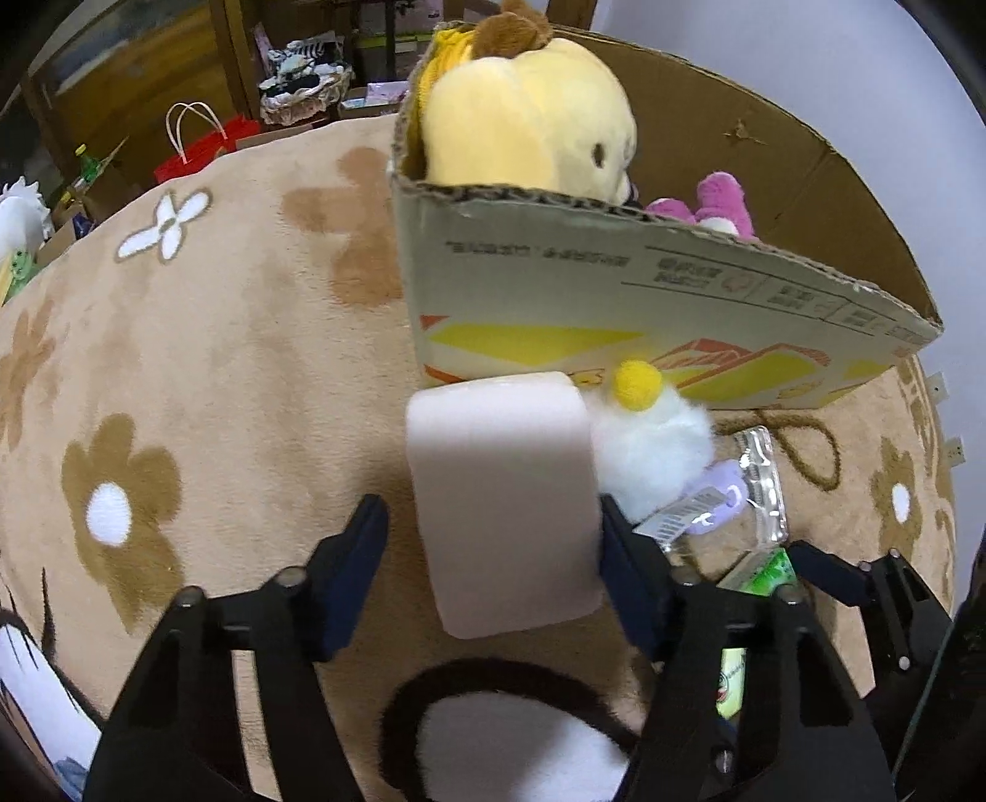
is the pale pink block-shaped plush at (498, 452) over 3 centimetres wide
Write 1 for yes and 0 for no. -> 1
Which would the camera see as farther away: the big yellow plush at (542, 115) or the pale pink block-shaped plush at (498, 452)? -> The pale pink block-shaped plush.
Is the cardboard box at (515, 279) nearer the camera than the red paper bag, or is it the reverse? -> The cardboard box.
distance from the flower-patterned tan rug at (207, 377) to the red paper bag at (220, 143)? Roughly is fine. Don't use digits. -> Sixty-eight centimetres.
